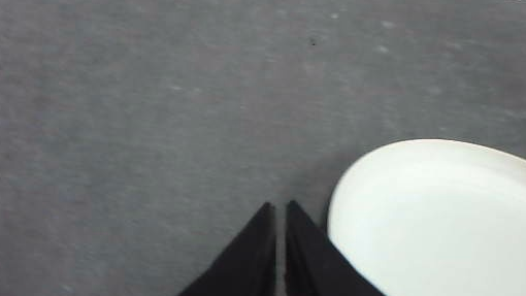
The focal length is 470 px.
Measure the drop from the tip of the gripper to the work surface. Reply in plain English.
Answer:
The drop is 0.114 m.
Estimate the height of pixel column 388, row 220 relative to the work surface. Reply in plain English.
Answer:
Its height is 0.000 m.
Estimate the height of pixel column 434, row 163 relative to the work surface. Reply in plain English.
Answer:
It's 0.015 m up.
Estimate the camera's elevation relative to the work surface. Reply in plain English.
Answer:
The camera is at 0.206 m.
